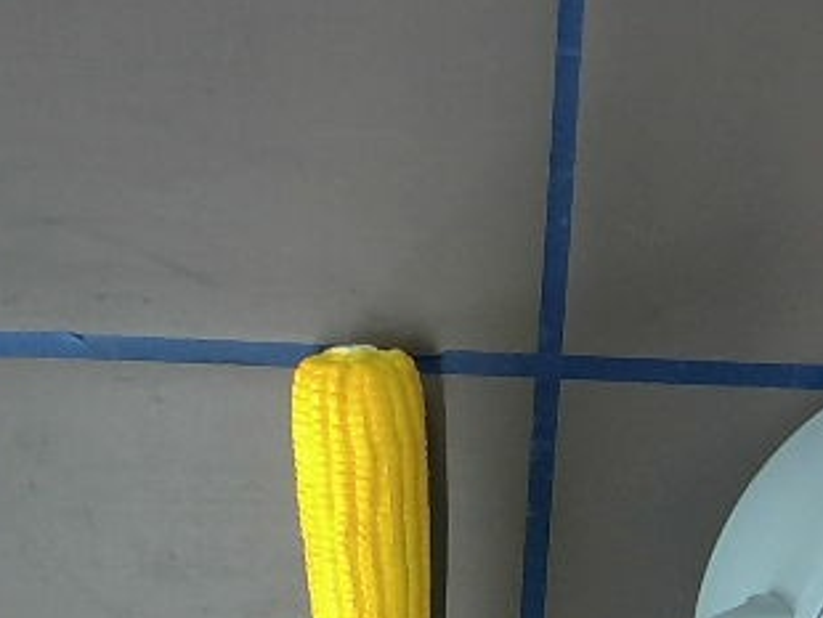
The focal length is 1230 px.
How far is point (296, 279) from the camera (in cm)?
48.9
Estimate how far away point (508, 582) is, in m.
0.510
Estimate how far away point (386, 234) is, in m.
0.485
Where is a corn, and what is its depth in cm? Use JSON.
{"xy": [359, 438], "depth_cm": 45.2}
